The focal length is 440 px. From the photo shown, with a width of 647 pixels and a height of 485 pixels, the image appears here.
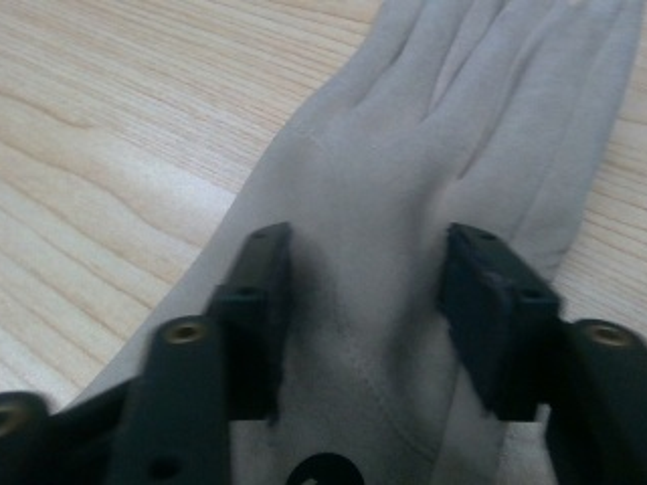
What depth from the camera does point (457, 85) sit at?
129mm

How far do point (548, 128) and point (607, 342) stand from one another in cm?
7.6

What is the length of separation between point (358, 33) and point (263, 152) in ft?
0.22

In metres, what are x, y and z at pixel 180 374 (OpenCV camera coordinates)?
(-0.019, 0.018, 0.059)

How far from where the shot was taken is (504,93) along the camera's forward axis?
12.8 centimetres

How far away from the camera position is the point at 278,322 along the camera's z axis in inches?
3.13

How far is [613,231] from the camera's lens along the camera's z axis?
0.400 feet

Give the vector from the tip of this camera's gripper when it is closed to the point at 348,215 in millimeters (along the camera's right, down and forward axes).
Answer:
(-3, -13, -9)

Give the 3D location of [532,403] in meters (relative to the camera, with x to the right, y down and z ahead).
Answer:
(0.034, 0.026, 0.071)

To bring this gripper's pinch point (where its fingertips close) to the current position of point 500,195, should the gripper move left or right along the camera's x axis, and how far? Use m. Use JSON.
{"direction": "right", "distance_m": 0.034}

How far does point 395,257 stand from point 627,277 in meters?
0.07

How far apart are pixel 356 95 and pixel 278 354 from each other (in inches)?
3.32

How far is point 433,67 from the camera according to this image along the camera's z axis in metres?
0.14

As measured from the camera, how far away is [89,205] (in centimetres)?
12.5

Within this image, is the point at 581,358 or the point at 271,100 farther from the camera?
the point at 271,100

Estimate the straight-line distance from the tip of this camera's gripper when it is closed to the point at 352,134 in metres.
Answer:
0.04

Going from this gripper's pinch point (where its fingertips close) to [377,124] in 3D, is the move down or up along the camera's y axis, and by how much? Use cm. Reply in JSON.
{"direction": "up", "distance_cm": 3.9}

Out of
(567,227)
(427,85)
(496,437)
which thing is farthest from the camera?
(427,85)

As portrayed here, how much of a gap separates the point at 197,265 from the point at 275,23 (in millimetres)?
100

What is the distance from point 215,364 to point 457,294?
4.9 centimetres

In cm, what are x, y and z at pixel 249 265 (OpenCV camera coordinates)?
(-1.3, 0.4, 8.0)

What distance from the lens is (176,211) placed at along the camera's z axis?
12.4 centimetres

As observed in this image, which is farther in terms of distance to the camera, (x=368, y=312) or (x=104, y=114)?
(x=104, y=114)

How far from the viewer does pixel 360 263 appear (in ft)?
0.32

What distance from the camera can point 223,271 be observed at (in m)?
0.10

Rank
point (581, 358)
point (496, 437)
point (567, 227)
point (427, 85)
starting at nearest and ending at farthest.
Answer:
point (581, 358) → point (496, 437) → point (567, 227) → point (427, 85)

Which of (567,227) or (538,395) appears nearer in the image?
(538,395)
